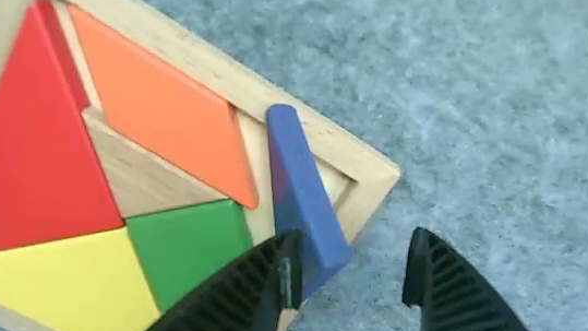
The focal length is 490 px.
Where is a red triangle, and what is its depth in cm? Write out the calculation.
Pixel: (40, 184)
Edge pixels: (13, 46), (48, 240)
Size in the image = √((48 − 13)² + (240 − 46)²) = 197 px
True size ≈ 6.0 cm
Depth = focal length × true size / size in the image = 490 × 6.0 / 197 = 14.9 cm
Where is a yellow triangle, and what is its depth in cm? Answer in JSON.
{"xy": [81, 285], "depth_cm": 16.1}
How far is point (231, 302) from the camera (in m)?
0.099
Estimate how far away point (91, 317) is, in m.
0.166
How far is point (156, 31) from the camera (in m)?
0.135
